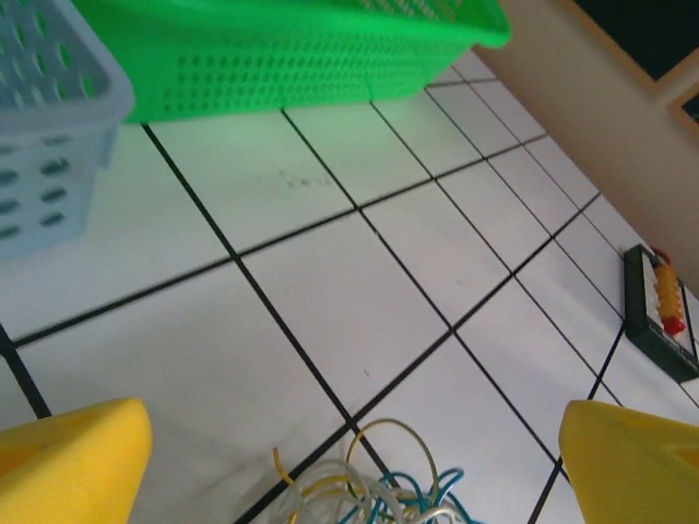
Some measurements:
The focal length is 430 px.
Relative to the gripper, where exactly is the grey-blue basket located at (x=51, y=79): left/right, above/below, ahead/behind, in metres? Leave out the unit. Positive means right and down and forward.

(-0.109, -0.064, 0.099)

is the green basket located at (x=194, y=57) left of the jaws

yes

What's the approach-axis offset to the green basket located at (x=194, y=57) from the fingertips, in metres? Leave out the unit.

0.152

